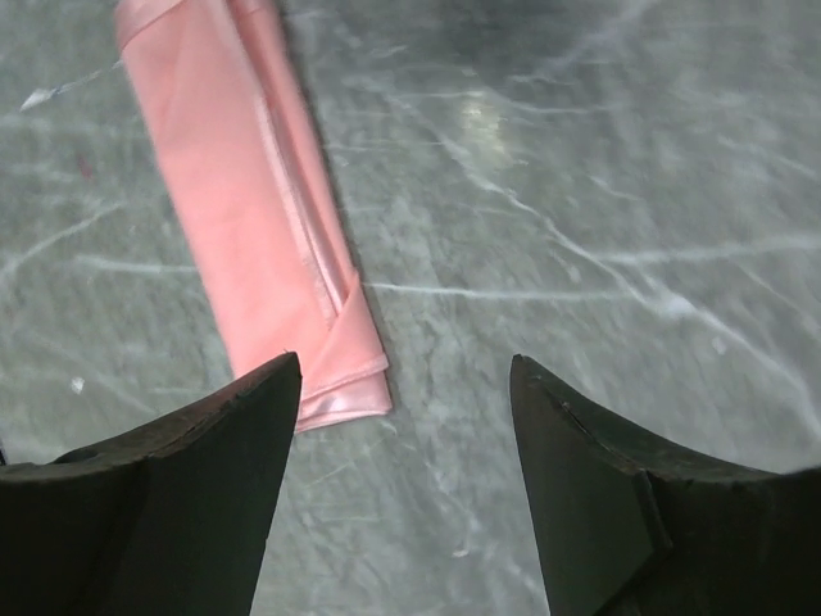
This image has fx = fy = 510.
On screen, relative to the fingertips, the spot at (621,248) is higher.
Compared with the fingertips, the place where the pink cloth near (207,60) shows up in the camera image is higher.
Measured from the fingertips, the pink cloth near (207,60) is 20.7 cm away.
